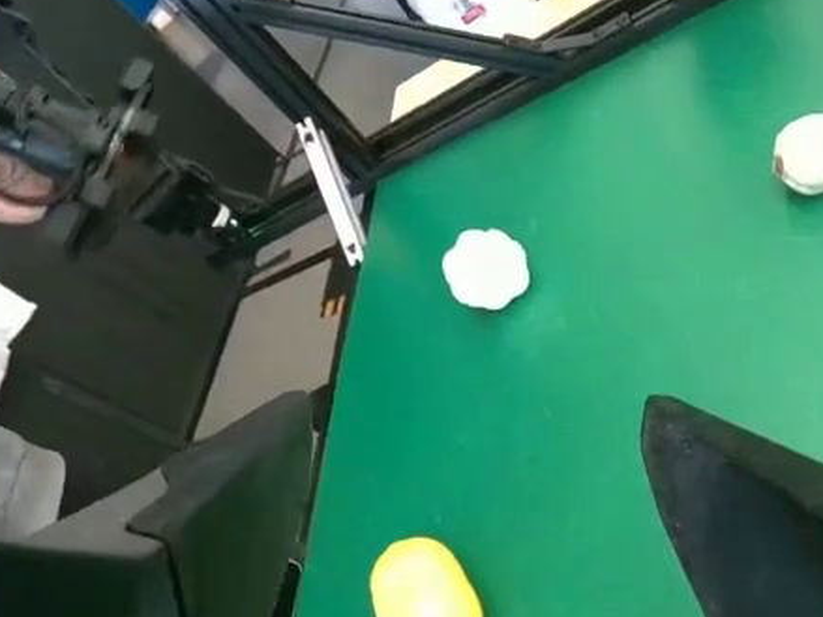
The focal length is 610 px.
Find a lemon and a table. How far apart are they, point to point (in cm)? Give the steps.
Lemon: at (424, 591), depth ≈ 30.5 cm
Table: at (649, 254), depth ≈ 39.3 cm
Gap across the image ≈ 23.0 cm
Depth gap = 39.3 - 30.5 = 8.8 cm
Total distance = √(gap across the image² + depth gap²) = √(23.0² + 8.8²) = 24.6 cm
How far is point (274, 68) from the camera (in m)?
0.568
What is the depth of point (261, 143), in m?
3.175
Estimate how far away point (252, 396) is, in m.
2.220
